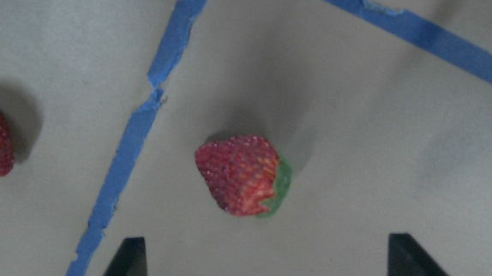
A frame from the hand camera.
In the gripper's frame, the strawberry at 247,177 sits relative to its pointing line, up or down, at 32 mm up.
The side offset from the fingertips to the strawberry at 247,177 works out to 7 mm left.
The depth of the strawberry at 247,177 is 145 mm.
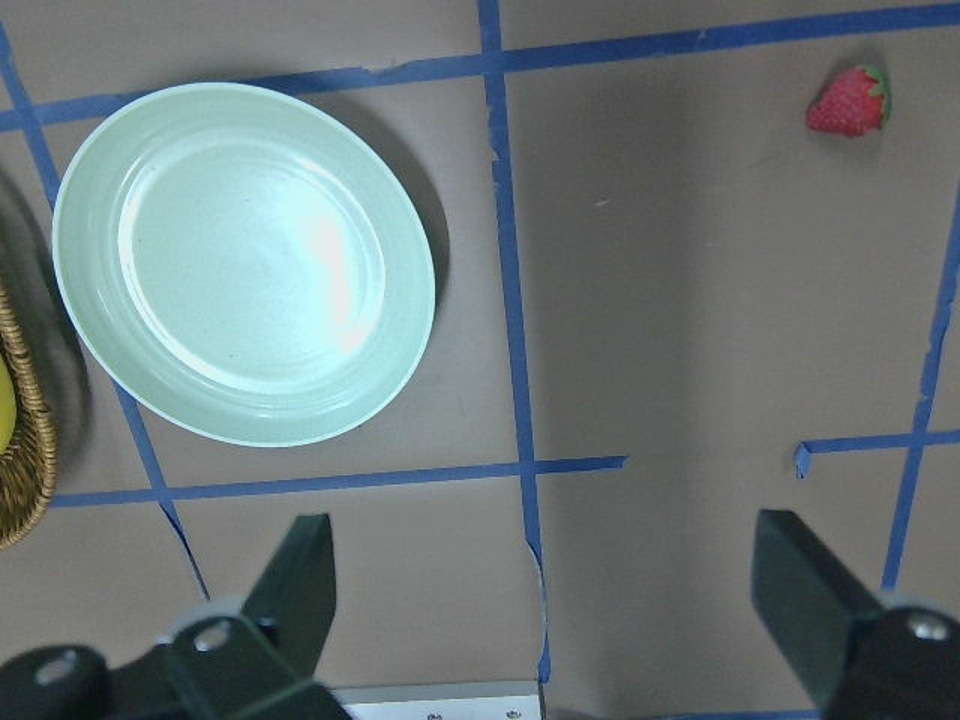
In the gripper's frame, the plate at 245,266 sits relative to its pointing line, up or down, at 42 mm up.
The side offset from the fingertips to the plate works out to 149 mm left.
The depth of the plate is 377 mm.
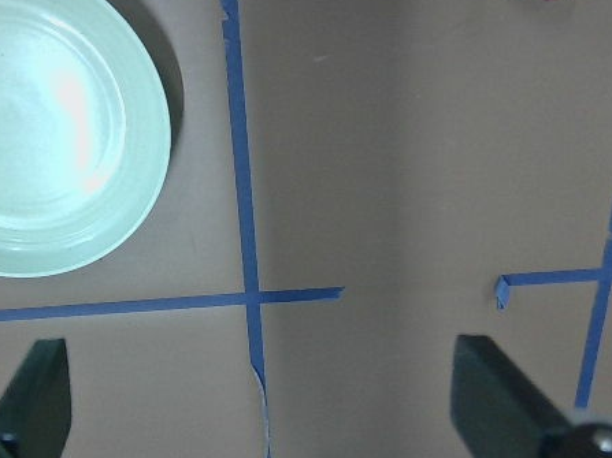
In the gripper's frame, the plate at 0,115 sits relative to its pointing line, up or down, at 40 mm up.
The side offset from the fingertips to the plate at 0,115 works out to 144 mm left.
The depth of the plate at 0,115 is 383 mm.
